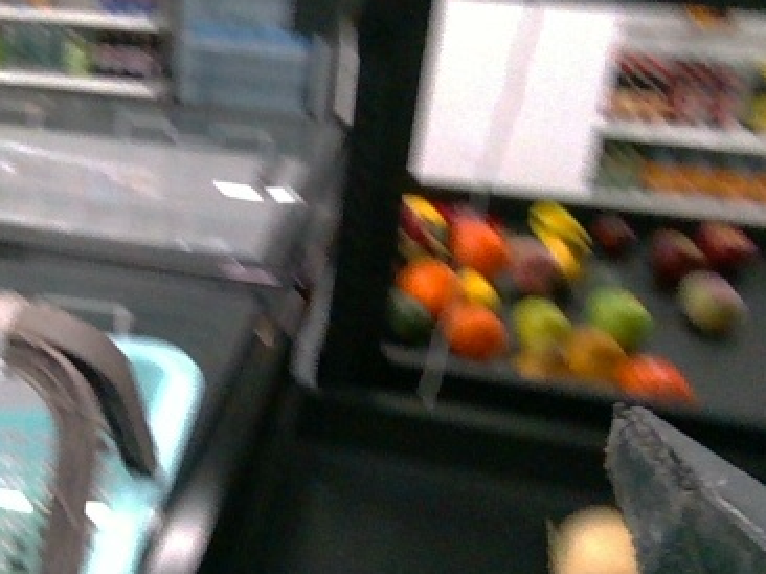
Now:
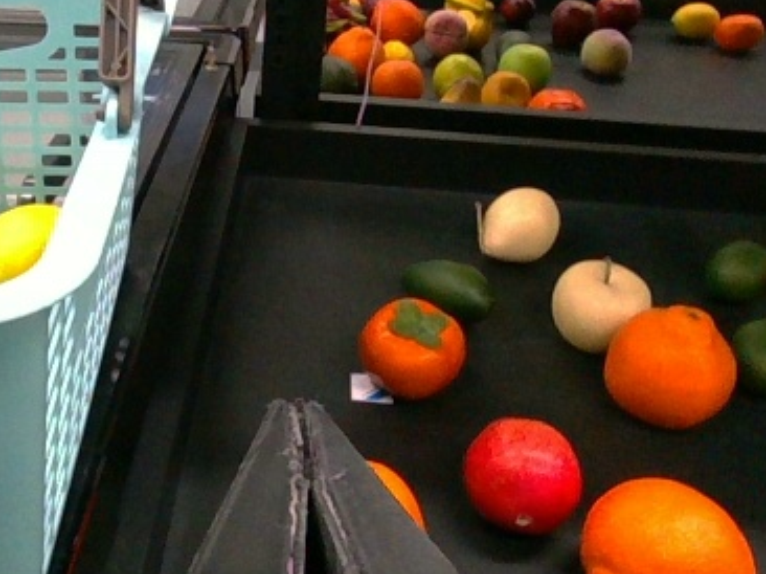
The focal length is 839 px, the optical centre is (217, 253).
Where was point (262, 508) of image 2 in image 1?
on the gripper
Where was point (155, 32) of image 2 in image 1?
[134, 535]
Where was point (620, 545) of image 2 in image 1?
out of view
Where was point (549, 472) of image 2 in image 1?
out of view
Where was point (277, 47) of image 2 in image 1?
[341, 312]
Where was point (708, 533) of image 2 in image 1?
out of view
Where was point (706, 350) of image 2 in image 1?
out of view
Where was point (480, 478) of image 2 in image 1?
out of view
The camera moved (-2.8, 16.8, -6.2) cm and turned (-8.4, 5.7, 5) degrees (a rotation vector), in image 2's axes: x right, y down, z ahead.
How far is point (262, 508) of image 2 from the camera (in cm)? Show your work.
Same point in image 1: it moves with the camera, so can't triangulate
Estimated depth ≈ 7.8 cm
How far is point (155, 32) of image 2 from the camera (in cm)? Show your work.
Same point in image 1: (134, 535)
Lens distortion: small
With the camera's turn undone = (134, 535) rotated by (8.4, -5.7, -5) degrees = (73, 416)
Parallax in y = 416 - 32 = 384 px
Pixels from centre = 416 - 253 = 163 px
Depth = (focal length · move down - pixels from centre · move ahead) / parallax = (839 · 16.8 - 163 · (-6.2)) / 384 = (14095.2 - (-1010.6)) / 384 = 15105.8 / 384 = 39.3 cm
